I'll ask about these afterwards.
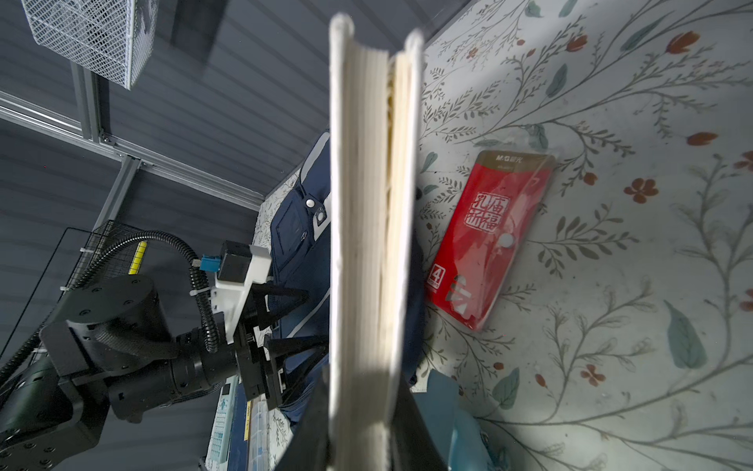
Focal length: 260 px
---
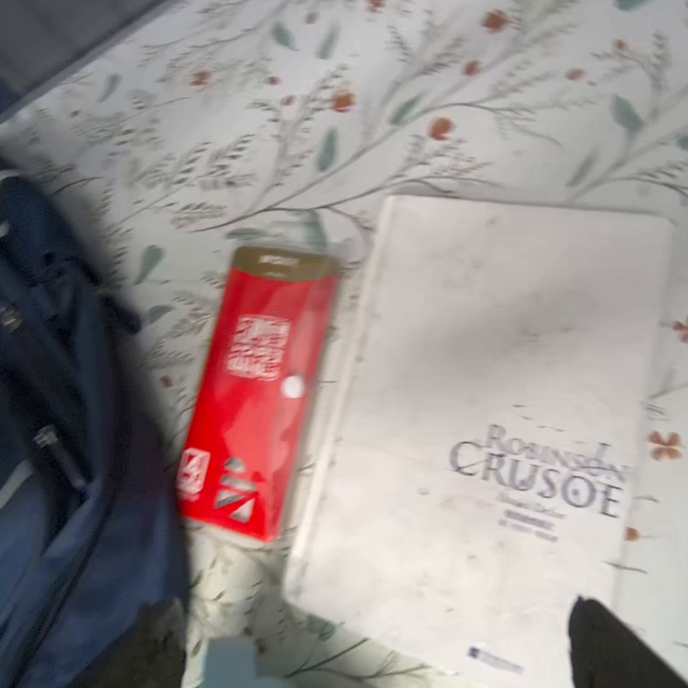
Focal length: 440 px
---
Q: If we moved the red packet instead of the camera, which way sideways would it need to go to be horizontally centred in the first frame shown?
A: Left
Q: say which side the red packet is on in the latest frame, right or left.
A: Left
